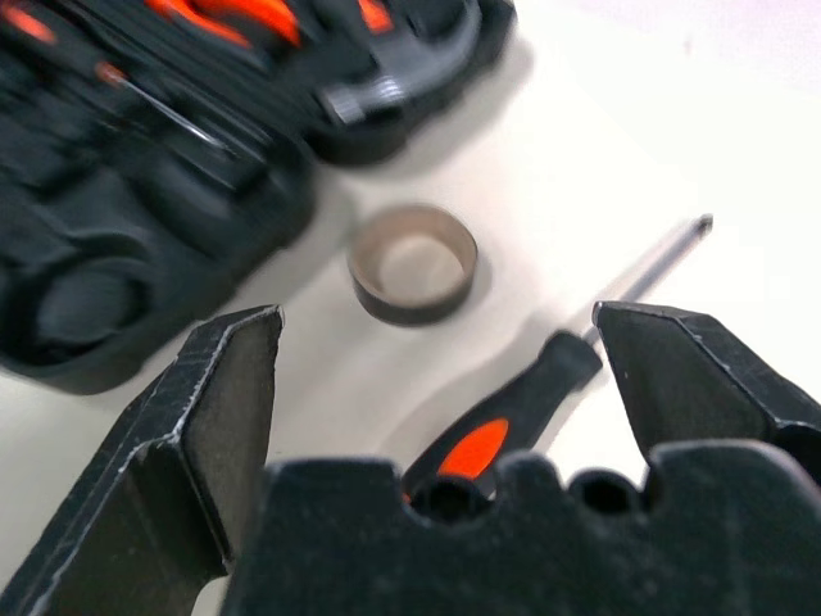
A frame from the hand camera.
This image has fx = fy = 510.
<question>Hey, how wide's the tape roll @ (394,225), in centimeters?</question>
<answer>5.1 centimeters</answer>
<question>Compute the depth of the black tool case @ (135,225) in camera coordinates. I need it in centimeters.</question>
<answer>20.3 centimeters</answer>
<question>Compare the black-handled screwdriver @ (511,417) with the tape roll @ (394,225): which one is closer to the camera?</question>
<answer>the black-handled screwdriver</answer>
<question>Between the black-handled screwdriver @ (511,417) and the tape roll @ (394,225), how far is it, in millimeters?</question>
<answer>94 millimeters</answer>
